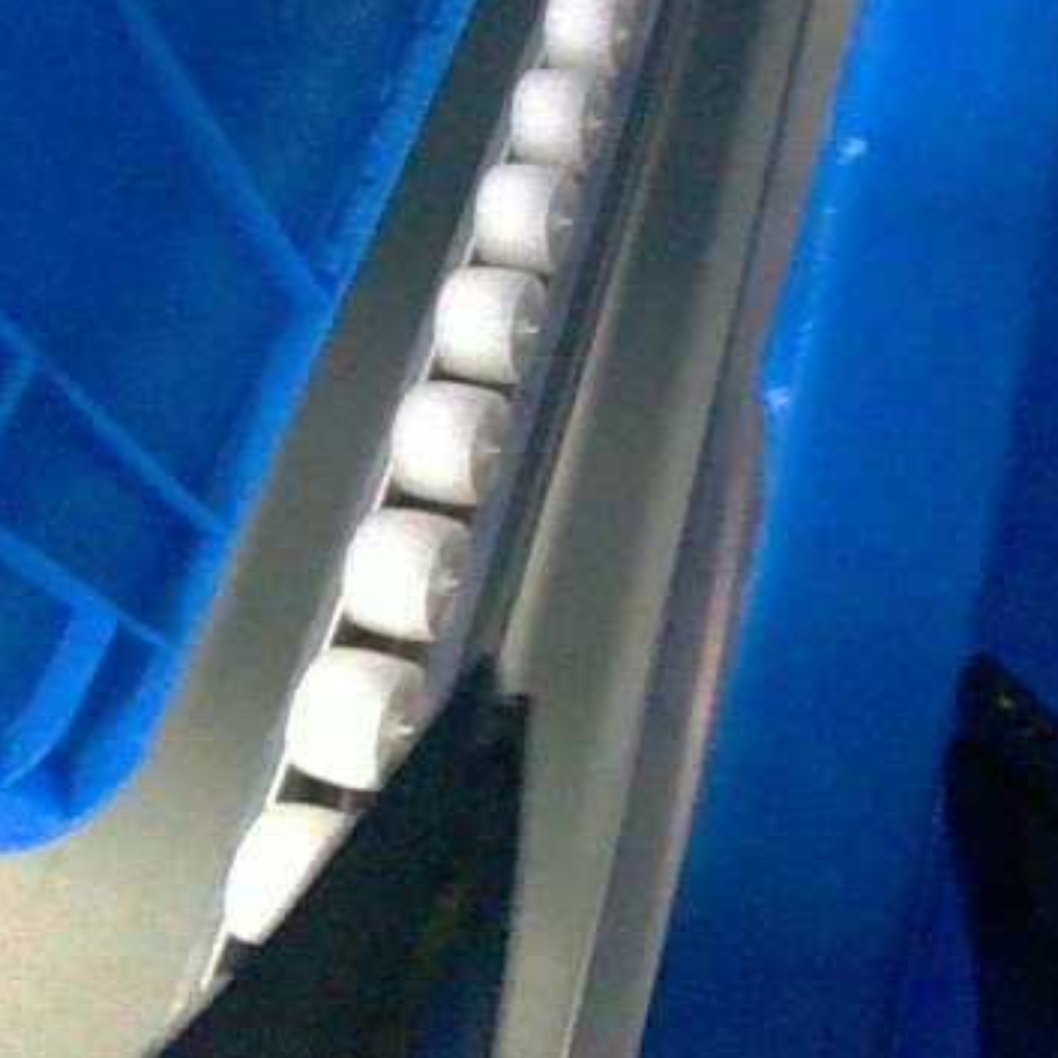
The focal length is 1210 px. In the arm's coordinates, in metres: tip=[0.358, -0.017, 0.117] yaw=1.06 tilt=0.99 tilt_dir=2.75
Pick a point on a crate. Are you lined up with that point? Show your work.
Crate: at (46, 43)
Where the gripper would land, going straight down: (728, 705)
Offset right in the image ≈ -0.120 m
Offset up in the image ≈ 0.136 m
Image right, in the arm's axes = (cos(yaw), sin(yaw)) = (cos(1.06), sin(1.06)) = (0.489, 0.872)
Image up, in the arm's axes = (-sin(yaw), cos(yaw)) = (-0.872, 0.489)
Move = offset right × image right + offset up × image up = -0.120 × (0.489, 0.872) + 0.136 × (-0.872, 0.489) = (-0.177, -0.038) m
New position = tip + move = (0.358, -0.017) + (-0.177, -0.038) = (0.181, -0.055) m
Distance to move = √((-0.177)² + (-0.038)²) = 0.181 m
Lined up (within 0.02 m)? 0.181 ≥ 0.02, so no
